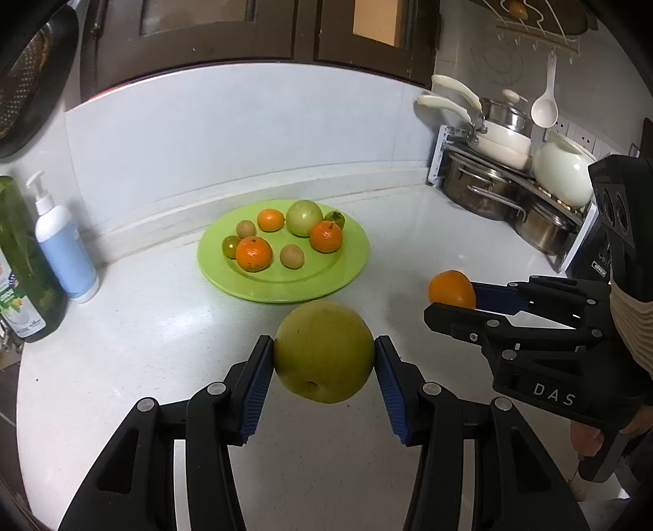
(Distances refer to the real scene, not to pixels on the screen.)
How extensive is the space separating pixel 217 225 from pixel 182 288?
0.359ft

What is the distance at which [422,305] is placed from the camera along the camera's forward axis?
0.880 feet

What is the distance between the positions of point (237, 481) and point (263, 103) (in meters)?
0.432

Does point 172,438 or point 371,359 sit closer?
point 172,438

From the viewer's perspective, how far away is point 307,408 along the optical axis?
17.8 cm

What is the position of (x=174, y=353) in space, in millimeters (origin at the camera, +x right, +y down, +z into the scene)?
(-140, 72, 199)

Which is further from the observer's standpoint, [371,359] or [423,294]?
[423,294]

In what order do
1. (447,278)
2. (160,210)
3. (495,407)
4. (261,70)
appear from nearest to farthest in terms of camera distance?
(495,407), (447,278), (261,70), (160,210)

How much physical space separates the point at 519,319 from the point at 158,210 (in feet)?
1.747

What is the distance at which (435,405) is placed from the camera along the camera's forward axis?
0.066 metres

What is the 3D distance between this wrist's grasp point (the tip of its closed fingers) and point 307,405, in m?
0.083

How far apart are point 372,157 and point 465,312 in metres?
0.433

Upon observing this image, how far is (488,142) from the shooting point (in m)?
0.394

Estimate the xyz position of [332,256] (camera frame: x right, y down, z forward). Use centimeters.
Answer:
(1.0, -2.6, 30.9)

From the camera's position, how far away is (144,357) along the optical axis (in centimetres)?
18.9

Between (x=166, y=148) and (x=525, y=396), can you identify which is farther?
(x=166, y=148)

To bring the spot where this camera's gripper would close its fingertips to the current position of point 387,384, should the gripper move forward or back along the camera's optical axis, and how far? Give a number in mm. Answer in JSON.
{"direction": "back", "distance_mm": 40}

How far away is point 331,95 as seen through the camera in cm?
33.5

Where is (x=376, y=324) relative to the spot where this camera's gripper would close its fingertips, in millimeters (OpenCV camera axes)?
(52, 13, 114)

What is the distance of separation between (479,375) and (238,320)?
246mm

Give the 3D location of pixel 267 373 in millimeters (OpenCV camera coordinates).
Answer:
(-24, 41, 100)

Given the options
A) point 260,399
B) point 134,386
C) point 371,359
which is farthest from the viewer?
point 134,386

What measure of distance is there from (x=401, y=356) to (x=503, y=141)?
497mm

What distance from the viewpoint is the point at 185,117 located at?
24.7cm

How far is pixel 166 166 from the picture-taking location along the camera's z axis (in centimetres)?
27.5

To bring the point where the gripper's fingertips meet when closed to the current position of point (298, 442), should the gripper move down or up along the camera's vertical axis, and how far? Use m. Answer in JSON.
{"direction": "down", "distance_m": 0.087}

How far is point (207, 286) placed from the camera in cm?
26.8
